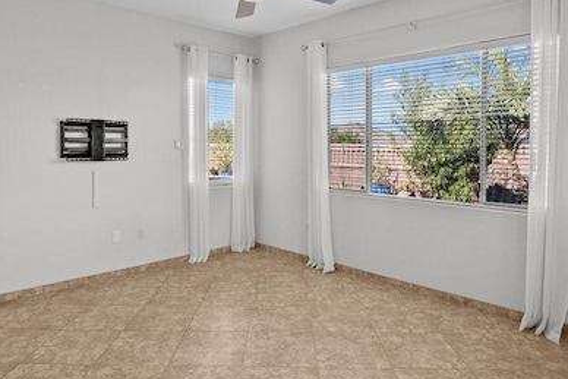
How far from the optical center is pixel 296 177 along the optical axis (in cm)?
535

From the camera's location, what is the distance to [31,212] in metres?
4.00

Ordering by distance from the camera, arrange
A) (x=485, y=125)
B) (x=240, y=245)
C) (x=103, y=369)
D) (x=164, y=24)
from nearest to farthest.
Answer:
(x=103, y=369) < (x=485, y=125) < (x=164, y=24) < (x=240, y=245)

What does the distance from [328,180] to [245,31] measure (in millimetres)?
2310

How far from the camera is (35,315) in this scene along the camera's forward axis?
3.62 metres

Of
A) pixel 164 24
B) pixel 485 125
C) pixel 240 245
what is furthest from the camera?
pixel 240 245

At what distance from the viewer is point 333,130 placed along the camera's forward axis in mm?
4936

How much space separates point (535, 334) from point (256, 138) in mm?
3834

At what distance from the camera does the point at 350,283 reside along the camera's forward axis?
4.54 metres

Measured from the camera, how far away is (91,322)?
137 inches

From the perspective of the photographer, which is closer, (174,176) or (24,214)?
(24,214)

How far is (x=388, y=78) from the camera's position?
437 cm

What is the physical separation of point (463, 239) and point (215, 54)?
3.64m

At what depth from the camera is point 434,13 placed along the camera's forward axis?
388cm

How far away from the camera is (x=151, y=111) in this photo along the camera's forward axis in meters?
4.80

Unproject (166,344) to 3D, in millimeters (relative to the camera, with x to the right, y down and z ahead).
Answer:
(-864, 1121, 3122)

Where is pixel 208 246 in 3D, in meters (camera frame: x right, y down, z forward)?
(-0.95, 0.70, 5.25)

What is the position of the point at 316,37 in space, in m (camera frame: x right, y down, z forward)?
(0.39, -1.85, 4.93)

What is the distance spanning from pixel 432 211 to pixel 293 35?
2.78 meters

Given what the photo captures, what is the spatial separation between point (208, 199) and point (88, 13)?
97.2 inches

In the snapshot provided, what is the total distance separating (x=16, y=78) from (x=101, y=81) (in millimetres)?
801

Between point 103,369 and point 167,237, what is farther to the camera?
point 167,237

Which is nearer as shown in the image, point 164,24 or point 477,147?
point 477,147
